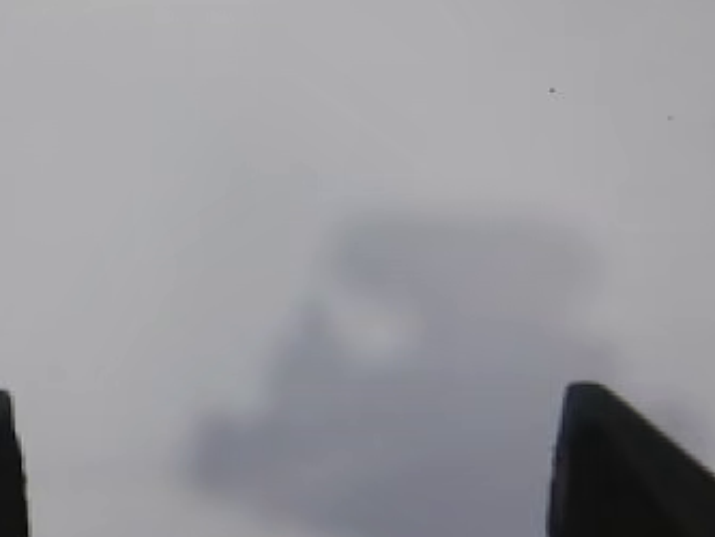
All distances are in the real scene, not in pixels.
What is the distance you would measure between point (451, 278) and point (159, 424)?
5.12 inches

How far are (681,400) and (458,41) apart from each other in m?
0.198

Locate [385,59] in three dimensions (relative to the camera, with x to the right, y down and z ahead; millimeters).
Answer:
(13, -98, 491)

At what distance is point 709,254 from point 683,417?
0.260ft

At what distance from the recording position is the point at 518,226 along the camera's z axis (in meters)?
0.443

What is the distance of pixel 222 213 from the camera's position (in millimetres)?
430

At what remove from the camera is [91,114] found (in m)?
0.452

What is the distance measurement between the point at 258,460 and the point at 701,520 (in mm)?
292

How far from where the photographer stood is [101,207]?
426 mm

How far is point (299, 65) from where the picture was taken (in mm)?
482

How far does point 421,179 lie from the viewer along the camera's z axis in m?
0.452

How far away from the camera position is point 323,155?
453 mm

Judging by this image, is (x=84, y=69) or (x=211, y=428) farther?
(x=84, y=69)

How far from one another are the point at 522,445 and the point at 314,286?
9.9 centimetres

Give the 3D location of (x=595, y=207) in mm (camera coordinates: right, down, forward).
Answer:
(101, -26, 453)

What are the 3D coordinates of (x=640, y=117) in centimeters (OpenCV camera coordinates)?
(12.8, -6.9, 48.6)

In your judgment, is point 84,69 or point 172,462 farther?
point 84,69

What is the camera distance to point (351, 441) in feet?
1.250

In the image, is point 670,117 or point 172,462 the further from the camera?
point 670,117

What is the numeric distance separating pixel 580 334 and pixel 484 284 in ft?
0.136

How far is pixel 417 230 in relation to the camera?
17.17 inches
